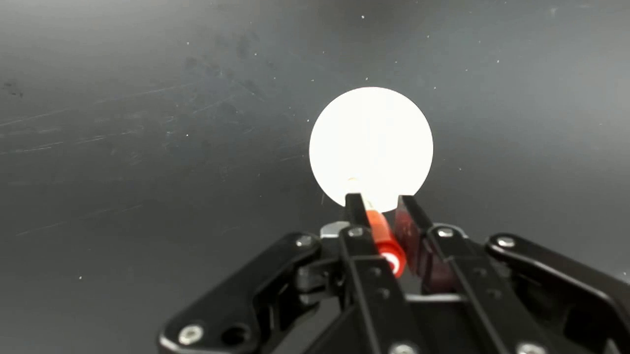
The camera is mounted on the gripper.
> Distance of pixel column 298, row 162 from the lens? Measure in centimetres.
36.6cm
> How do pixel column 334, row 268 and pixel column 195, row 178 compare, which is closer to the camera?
Pixel column 334, row 268
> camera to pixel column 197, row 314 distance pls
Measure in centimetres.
8.7cm
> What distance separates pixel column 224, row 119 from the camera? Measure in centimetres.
35.8cm
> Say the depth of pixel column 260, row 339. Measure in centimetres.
8.8cm
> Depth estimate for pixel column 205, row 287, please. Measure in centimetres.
37.5cm
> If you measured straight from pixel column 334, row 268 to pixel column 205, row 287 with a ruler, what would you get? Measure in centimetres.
29.6cm
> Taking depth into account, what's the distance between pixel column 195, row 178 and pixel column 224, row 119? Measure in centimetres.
6.6cm
